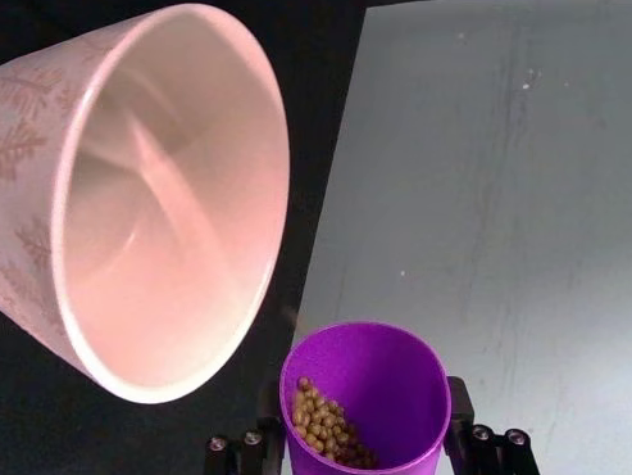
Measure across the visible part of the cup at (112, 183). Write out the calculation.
True span ≈ 11.9 cm
Endpoints: (65, 41), (183, 395)
Span in the image = √((183 - 65)² + (395 - 41)²) = 373 px
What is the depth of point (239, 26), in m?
0.175
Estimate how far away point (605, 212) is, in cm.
70.2
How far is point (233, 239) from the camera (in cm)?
23.5
